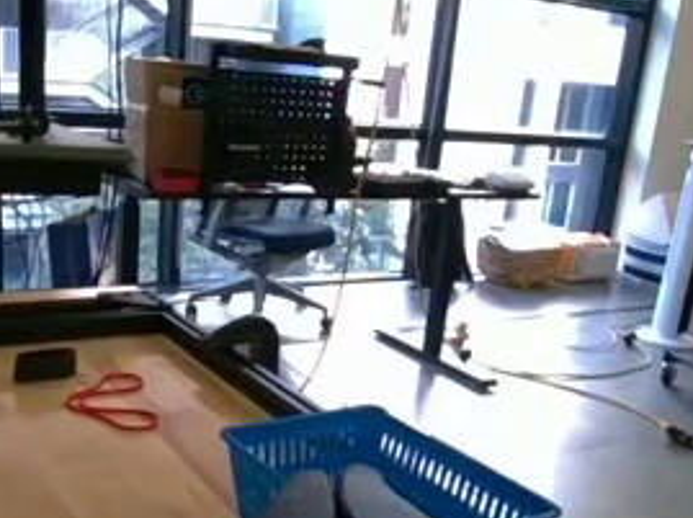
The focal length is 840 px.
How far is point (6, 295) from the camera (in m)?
0.895
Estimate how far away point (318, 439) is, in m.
0.497
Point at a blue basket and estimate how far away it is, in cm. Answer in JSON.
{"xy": [395, 449], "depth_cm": 49.8}
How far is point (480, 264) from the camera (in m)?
4.587
